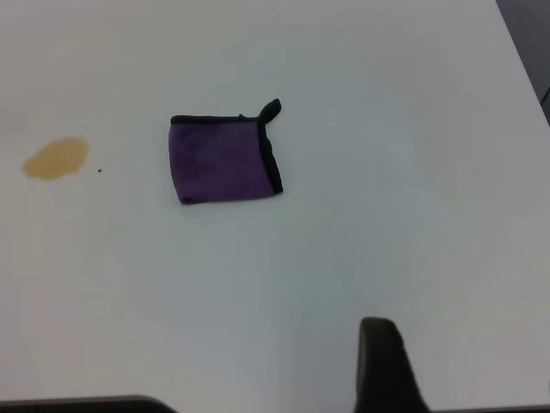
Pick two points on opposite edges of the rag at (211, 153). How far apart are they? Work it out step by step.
Real span: about 11.4 cm
Edges: (170, 156), (272, 149)
Span in the image = sqrt((272 - 170)^2 + (156 - 149)^2) = 102 px
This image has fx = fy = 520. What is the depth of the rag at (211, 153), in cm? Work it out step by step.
Distance from the camera = focal length * real span / span in the image = 520 * 11.4 / 102 = 58.1 cm
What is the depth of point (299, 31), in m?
0.704
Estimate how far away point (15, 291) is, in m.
0.509
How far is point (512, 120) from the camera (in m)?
0.618
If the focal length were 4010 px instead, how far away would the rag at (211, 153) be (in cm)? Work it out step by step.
Distance from the camera = focal length * real span / span in the image = 4010 * 11.4 / 102 = 448.2 cm
